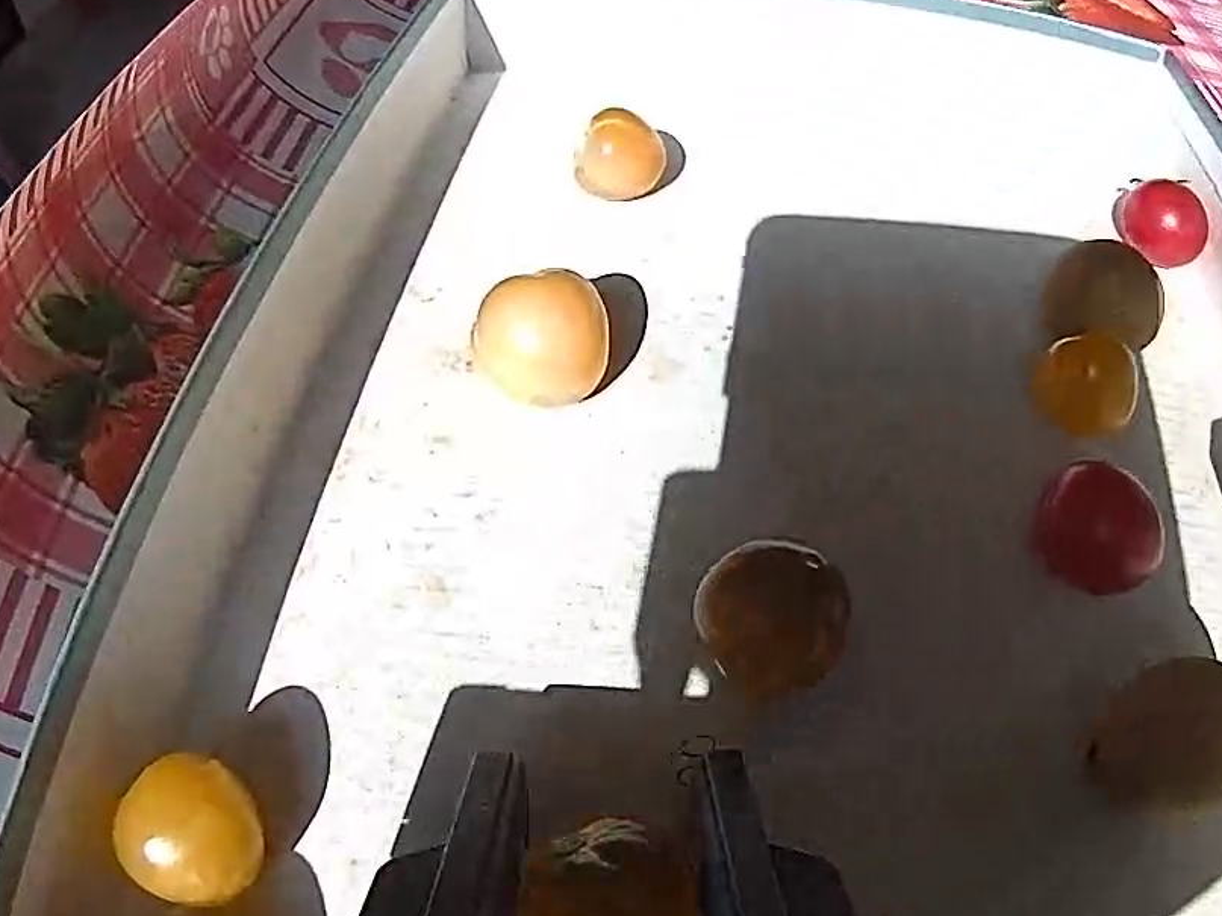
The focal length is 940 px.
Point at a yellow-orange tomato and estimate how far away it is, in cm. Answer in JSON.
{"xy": [1083, 383], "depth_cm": 15.4}
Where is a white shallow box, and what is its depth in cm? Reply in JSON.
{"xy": [368, 567], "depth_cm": 15.4}
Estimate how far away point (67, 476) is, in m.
0.150
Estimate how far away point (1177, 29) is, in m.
0.289
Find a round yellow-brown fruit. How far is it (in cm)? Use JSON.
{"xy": [544, 321], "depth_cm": 15.6}
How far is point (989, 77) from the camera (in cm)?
22.6
